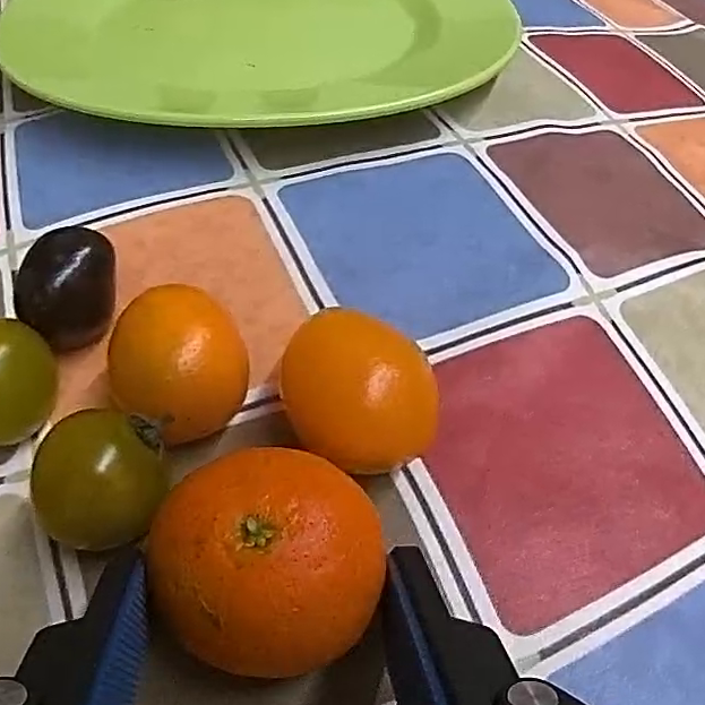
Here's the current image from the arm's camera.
To grasp the large orange @ x=264, y=549, what opening width is needed (centimetres)? Roughly is fine.
Answer:
4 cm
What's the camera depth reading for the large orange @ x=264, y=549 (centimetres)? Roughly is fine.
Answer:
11 cm
